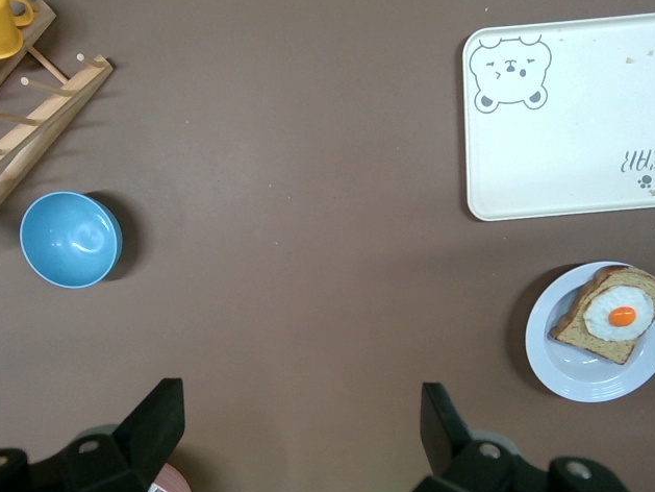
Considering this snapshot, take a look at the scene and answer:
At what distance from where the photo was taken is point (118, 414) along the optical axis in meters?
0.647

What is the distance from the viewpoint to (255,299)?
61.9cm

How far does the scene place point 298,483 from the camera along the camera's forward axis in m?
0.664

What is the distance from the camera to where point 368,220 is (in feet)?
1.974

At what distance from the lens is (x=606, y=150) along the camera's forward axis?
1.917 ft

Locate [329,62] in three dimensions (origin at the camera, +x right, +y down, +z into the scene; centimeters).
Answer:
(0.3, -25.9, 56.9)

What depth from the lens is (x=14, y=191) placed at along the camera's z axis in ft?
1.953

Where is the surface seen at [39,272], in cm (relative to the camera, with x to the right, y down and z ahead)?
(-40.8, 3.8, 56.7)

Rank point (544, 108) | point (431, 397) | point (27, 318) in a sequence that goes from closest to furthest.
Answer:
point (431, 397), point (544, 108), point (27, 318)

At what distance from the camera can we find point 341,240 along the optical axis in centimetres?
60.6

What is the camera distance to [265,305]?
620 millimetres

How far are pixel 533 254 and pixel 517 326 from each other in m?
0.115

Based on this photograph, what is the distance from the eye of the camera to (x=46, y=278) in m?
0.569

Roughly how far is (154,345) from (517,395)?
1.914 feet

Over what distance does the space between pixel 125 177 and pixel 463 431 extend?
60.3 cm

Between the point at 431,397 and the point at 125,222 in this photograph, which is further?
the point at 125,222

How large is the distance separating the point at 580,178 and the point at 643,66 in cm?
17.1

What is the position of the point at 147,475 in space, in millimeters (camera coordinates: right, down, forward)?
(-55, 71, 122)

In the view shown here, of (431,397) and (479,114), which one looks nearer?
(431,397)

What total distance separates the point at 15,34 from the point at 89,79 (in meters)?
0.092

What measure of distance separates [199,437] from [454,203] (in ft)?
1.803

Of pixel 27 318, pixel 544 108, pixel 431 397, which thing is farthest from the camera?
pixel 27 318

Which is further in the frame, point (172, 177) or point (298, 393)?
point (298, 393)
